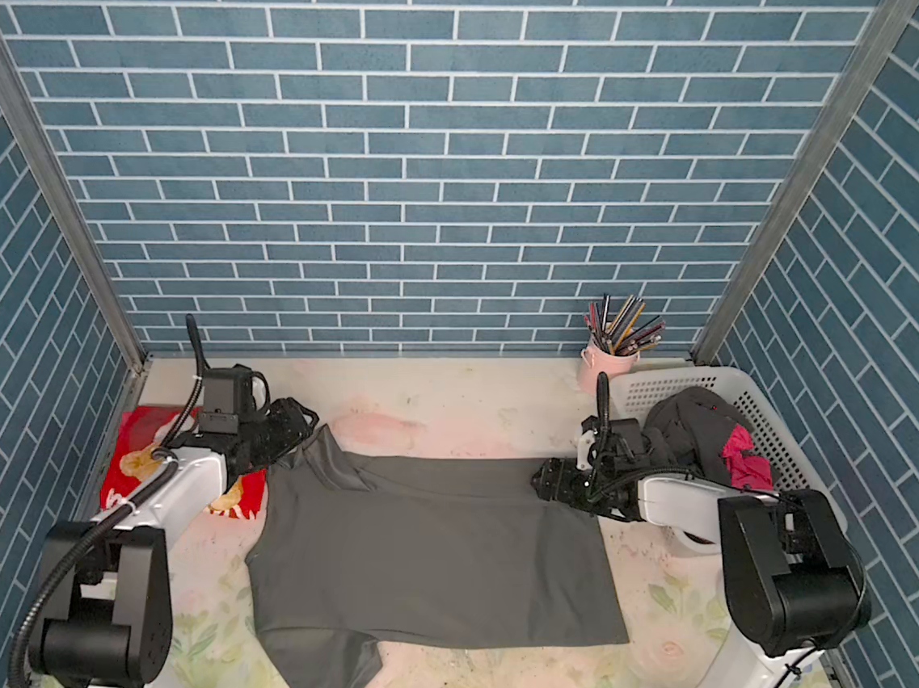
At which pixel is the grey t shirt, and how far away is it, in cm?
(354, 561), 94.6 cm
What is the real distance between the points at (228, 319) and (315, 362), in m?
0.195
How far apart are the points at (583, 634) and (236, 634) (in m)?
0.509
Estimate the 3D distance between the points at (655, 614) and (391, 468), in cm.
47.3
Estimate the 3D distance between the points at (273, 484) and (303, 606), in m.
0.230
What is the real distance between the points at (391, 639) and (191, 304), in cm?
73.2
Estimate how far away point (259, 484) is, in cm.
100.4
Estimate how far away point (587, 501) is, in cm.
87.7
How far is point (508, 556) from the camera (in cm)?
95.1
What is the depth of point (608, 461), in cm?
82.2
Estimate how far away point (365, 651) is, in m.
0.828
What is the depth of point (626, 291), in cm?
114.9
